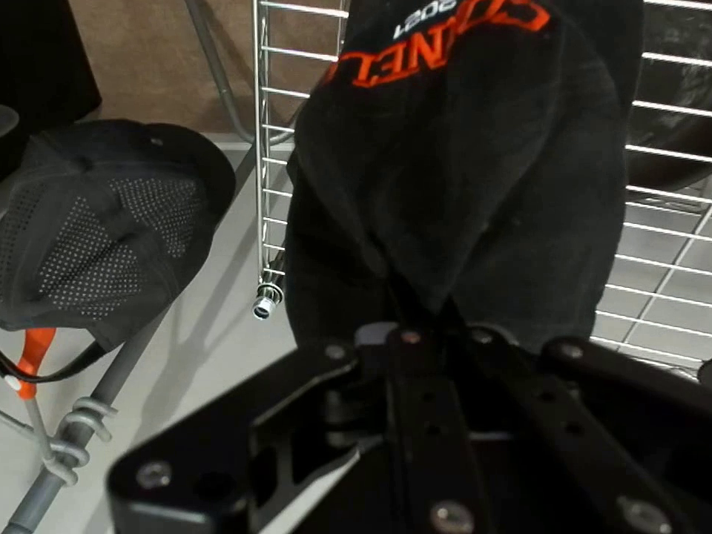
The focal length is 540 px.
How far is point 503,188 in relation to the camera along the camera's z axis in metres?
0.165

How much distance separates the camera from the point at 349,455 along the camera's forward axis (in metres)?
0.125

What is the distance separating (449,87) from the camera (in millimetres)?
175

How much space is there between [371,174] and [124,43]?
60.08 inches

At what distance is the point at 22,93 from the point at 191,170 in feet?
3.680

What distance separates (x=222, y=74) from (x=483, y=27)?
115.6 cm

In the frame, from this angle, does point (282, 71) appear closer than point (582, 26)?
No

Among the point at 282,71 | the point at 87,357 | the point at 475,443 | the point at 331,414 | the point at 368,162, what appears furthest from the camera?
the point at 282,71

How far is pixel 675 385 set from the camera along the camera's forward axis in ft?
0.372

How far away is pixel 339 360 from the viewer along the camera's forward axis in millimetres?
118

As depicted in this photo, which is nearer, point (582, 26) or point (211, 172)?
point (582, 26)

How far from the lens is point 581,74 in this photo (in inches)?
7.14

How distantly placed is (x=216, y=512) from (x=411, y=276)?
3.47 inches

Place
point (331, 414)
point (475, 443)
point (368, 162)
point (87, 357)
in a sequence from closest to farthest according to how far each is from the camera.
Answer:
1. point (475, 443)
2. point (331, 414)
3. point (368, 162)
4. point (87, 357)

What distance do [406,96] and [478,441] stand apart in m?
0.123

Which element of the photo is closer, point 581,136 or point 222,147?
point 581,136

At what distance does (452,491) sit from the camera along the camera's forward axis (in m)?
0.074

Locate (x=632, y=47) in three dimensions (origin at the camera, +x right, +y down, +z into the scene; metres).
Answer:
(0.094, -0.075, 0.192)

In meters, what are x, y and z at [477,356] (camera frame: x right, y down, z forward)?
(0.027, 0.020, 0.124)

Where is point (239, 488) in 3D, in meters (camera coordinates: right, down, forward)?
(-0.018, 0.035, 0.085)

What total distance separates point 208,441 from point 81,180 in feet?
1.121

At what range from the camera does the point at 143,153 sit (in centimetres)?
40.9

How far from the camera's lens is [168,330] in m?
0.955
